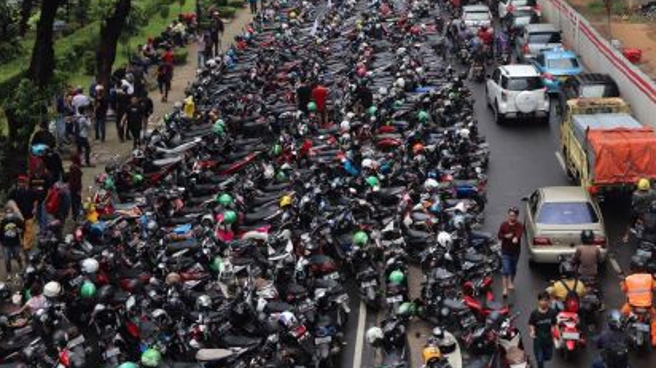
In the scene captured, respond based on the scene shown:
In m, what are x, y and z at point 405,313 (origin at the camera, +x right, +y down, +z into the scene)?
(1.01, 1.68, 15.85)

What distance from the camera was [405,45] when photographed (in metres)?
38.1

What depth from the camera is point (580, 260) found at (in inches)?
703

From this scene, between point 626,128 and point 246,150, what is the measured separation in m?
8.05

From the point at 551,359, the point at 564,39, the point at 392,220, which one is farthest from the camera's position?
the point at 564,39

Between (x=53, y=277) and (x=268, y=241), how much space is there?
11.0 feet

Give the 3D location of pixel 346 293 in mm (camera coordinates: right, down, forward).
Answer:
(271, 1624, 17982)

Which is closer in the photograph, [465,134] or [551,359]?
[551,359]

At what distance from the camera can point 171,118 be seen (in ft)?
91.7

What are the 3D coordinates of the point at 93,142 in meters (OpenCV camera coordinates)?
(-5.95, -1.05, 30.86)

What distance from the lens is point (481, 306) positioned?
17.2 metres

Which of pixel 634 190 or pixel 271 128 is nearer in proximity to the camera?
pixel 634 190

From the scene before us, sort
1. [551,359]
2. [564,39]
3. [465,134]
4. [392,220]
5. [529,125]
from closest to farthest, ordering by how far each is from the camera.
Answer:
[551,359] < [392,220] < [465,134] < [529,125] < [564,39]

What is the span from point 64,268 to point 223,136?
8.46 meters

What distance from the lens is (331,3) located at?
172ft

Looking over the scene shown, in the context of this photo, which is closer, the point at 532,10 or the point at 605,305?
the point at 605,305

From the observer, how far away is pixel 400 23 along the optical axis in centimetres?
4265

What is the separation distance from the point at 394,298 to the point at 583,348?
272cm

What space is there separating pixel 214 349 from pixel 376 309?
3801 millimetres

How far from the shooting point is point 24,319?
53.2ft

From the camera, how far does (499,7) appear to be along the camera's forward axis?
50.1 m

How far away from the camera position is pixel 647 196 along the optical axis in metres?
21.0

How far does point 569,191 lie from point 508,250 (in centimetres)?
242
